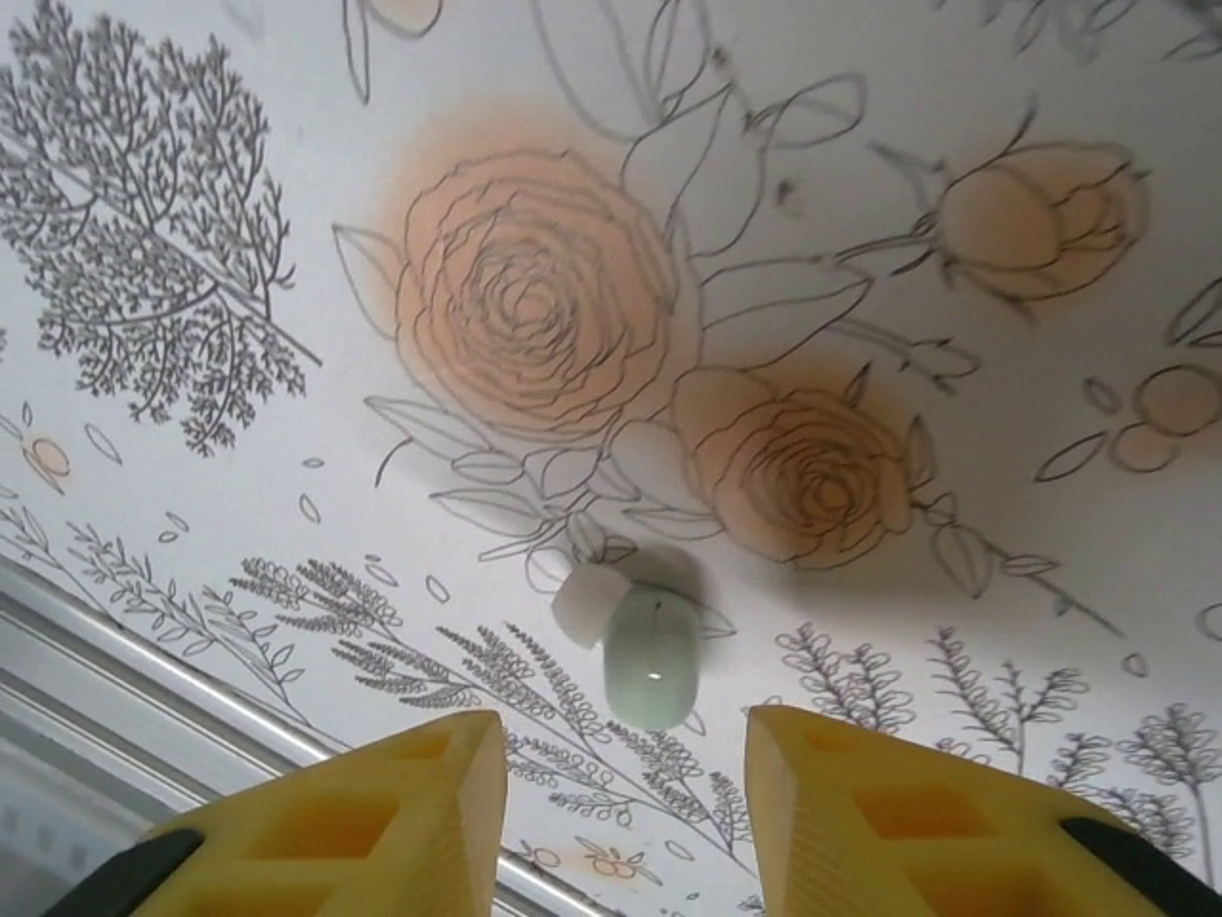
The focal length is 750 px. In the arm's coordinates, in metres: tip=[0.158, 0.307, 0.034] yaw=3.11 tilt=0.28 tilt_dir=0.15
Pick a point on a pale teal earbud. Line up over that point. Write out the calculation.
Pale teal earbud: at (646, 625)
Going straight down, the gripper lands at: (640, 699)
Gap right in the picture ≈ 0.000 m
Gap up in the picture ≈ 0.007 m
Picture right, in the arm's axes = (cos(yaw), sin(yaw)) = (cos(3.11), sin(3.11)) = (-1.000, 0.032)
Picture up, in the arm's axes = (-sin(yaw), cos(yaw)) = (-0.032, -1.000)
Move = gap right × picture right + gap up × picture up = 0.000 × (-1.000, 0.032) + 0.007 × (-0.032, -1.000) = (0.000, -0.007) m
New position = tip + move = (0.158, 0.307) + (0.000, -0.007) = (0.158, 0.300) m
Distance to move = √(0.000² + (-0.007)²) = 0.007 m
Already lined up (within 0.02 m)? 0.007 < 0.02, so yes
